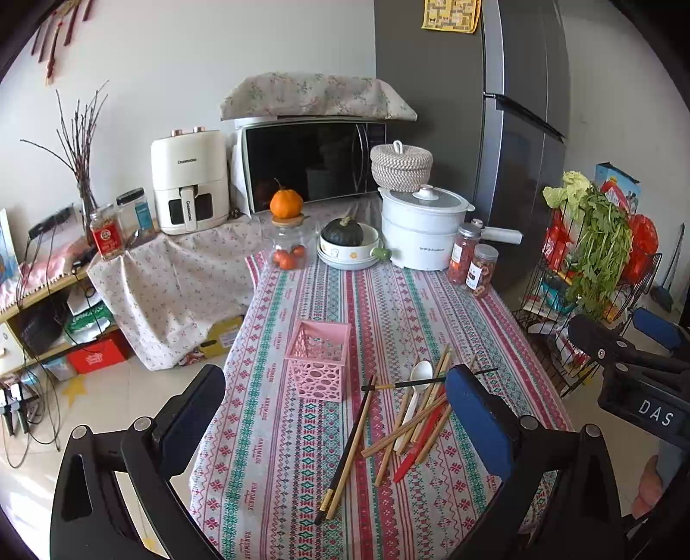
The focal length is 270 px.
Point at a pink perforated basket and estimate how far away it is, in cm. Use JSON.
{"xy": [312, 372], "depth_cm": 34.0}
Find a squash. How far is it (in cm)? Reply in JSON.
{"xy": [343, 232], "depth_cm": 63.5}
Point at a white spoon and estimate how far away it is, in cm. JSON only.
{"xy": [422, 370], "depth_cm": 40.7}
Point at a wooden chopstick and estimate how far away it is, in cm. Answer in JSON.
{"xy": [348, 446], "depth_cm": 31.1}
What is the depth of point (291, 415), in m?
0.35
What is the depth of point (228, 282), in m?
0.80
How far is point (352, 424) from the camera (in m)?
0.34
